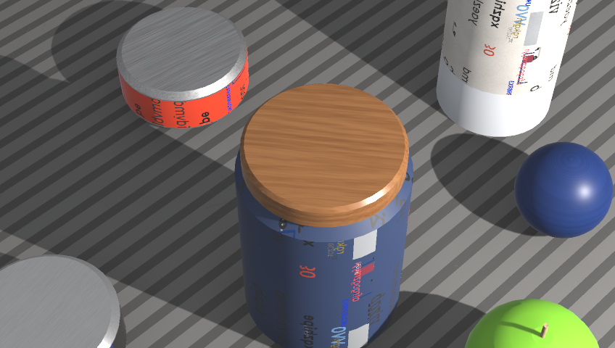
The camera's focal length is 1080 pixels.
Camera-to-pixel 523,83 range, in centimeters? Round it. Answer: Approx. 66 cm
Let me check the distance from the ball near 563,190 to the can near 183,67. (in centimeters) Round it. Answer: Approx. 25 cm
How far is it from the jar near 323,215 over to pixel 255,173, in centimeters? Round it. Answer: Approx. 4 cm
